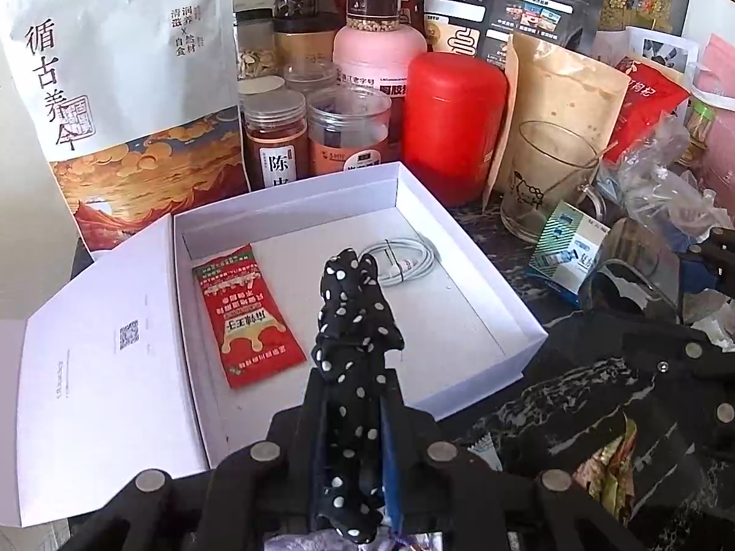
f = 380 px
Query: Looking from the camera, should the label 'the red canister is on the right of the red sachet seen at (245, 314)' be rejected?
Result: No
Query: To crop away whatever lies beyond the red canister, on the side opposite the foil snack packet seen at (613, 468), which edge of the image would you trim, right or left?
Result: Left
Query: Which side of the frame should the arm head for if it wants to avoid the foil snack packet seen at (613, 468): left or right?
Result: Left
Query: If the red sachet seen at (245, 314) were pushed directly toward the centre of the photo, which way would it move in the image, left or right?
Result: Right
